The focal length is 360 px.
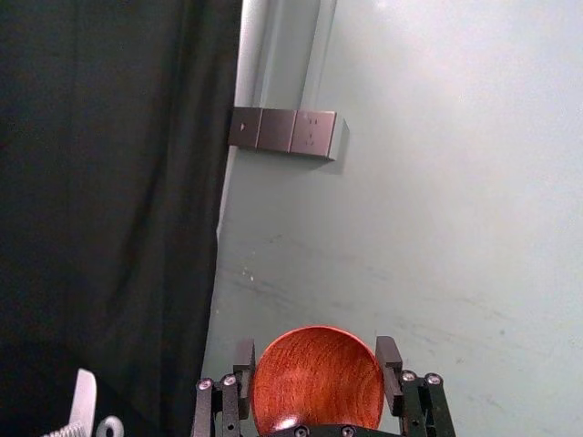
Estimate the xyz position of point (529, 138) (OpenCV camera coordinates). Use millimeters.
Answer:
(362, -123, 539)

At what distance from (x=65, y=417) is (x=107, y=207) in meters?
0.37

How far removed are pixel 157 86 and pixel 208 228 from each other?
1.068 ft

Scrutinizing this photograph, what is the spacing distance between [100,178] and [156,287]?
0.28 metres

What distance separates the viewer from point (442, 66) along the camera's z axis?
605 mm

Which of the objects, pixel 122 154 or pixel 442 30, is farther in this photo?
pixel 122 154

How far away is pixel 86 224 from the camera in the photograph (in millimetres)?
703

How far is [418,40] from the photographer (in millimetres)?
626

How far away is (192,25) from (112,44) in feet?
0.56

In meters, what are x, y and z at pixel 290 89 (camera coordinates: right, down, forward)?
(-0.002, -0.279, 0.769)

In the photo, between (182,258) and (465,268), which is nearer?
(465,268)

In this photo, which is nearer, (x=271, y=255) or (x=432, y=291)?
(x=432, y=291)

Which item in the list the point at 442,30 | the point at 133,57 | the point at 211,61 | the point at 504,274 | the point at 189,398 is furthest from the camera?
the point at 189,398

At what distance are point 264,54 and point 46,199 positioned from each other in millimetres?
537

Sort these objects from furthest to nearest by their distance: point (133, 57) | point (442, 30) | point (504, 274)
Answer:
point (133, 57)
point (442, 30)
point (504, 274)

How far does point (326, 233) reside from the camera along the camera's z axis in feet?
2.38

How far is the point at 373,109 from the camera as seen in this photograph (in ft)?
2.21

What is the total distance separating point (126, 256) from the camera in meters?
0.77

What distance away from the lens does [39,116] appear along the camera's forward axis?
0.62 metres

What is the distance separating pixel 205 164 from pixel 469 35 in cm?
56.8

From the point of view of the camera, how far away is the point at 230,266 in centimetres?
86.3

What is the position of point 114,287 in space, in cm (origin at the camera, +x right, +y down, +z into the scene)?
(-38.2, 14.7, 77.2)

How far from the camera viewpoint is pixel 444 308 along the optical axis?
0.60 meters
